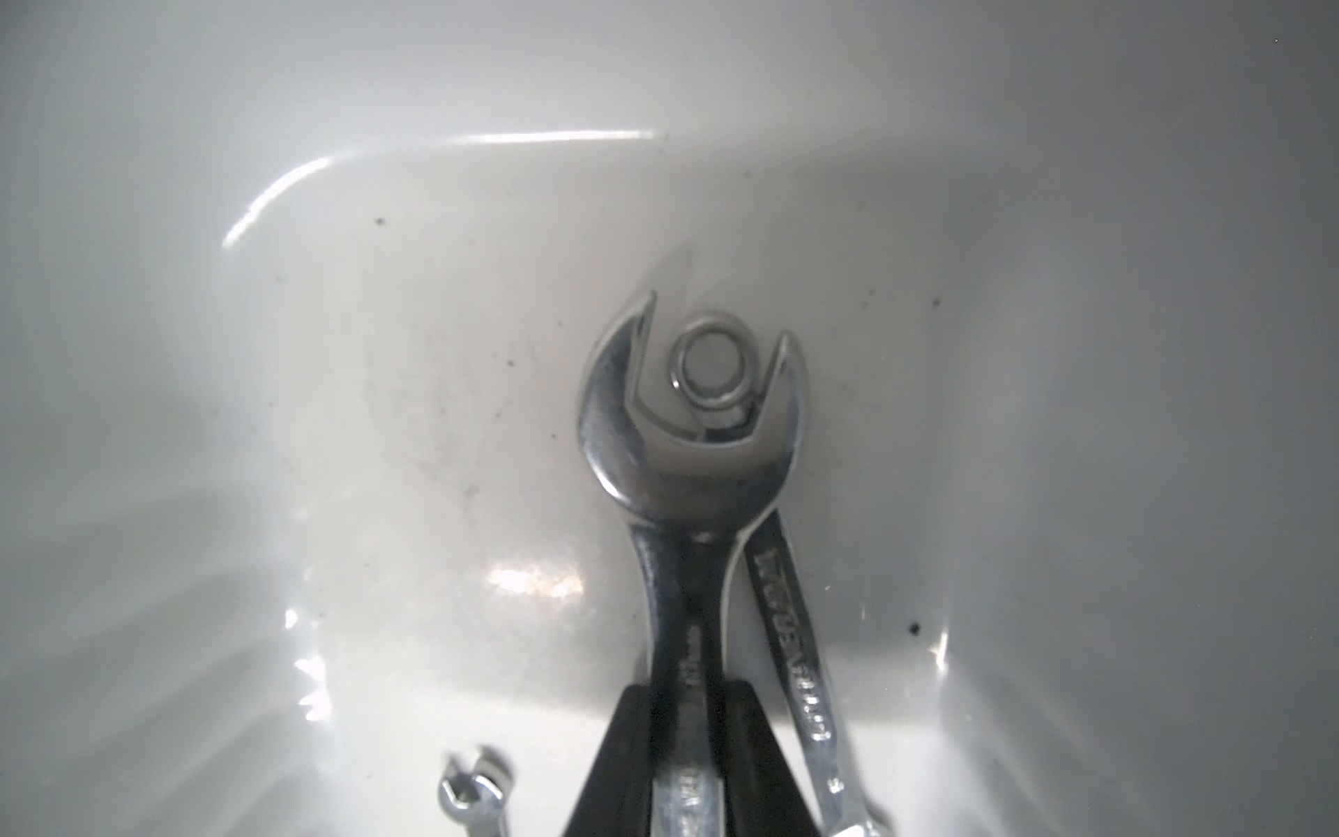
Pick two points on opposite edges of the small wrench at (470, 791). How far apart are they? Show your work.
Real span ≈ 1.6 cm
Edges: (436, 791), (511, 791)
Apparent span = 511 − 436 = 75 px
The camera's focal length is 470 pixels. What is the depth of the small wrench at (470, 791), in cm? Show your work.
Depth = focal length × real span ÷ apparent span = 470 × 1.6 ÷ 75 = 10.0 cm
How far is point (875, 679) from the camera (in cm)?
9.6
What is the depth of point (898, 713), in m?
0.098
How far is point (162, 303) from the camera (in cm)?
7.9
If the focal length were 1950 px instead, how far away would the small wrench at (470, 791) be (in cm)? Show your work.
Depth = focal length × real span ÷ apparent span = 1950 × 1.6 ÷ 75 = 41.6 cm
